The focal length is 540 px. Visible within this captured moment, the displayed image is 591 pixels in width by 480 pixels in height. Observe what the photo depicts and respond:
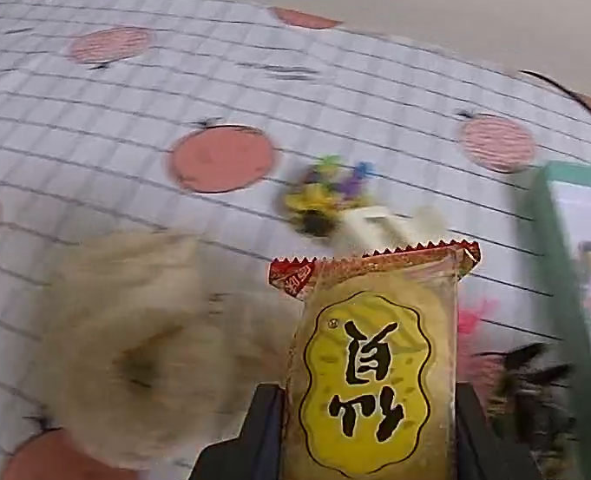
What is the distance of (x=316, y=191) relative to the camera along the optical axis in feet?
0.860

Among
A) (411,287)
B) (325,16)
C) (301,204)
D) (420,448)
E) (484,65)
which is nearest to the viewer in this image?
(420,448)

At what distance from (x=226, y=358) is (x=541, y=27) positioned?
42.1cm

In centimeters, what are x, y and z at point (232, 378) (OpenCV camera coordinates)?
(-2.6, 5.5, 20.6)

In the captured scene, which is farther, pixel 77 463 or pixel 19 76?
pixel 19 76

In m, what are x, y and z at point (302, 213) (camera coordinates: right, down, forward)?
(0.003, -0.014, 0.270)

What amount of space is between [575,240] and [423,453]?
10.05 inches

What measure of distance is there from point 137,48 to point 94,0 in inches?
4.54

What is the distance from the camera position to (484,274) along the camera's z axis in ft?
0.923

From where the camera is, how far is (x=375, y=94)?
382 mm

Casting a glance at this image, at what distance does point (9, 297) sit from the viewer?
0.244 metres

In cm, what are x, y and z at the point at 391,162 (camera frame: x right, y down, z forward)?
(6.1, -4.9, 33.4)

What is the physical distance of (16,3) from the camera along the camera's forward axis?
0.447 m

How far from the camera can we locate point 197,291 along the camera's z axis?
221 mm

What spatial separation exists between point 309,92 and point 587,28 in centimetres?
28.0

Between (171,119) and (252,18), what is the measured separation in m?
0.153

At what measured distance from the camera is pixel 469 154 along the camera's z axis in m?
0.348

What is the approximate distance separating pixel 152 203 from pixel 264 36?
0.199 metres

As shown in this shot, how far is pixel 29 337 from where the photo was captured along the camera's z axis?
23.2 centimetres

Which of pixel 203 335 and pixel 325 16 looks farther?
pixel 325 16

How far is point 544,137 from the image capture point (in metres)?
0.375

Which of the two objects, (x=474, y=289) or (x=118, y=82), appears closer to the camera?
(x=474, y=289)

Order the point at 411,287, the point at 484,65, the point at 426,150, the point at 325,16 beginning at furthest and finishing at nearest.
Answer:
1. the point at 325,16
2. the point at 484,65
3. the point at 426,150
4. the point at 411,287
